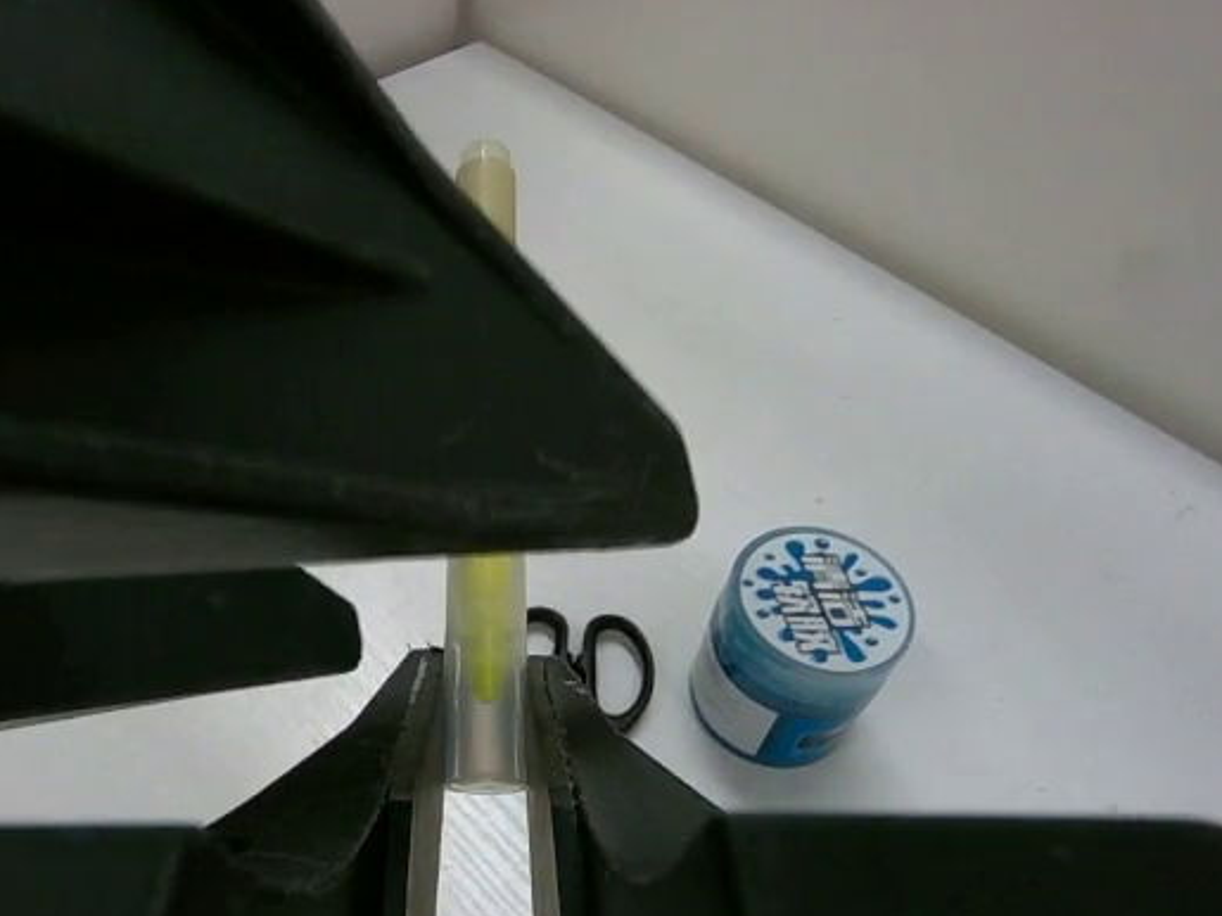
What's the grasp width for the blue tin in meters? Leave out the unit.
0.061

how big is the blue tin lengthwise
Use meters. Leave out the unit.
0.091

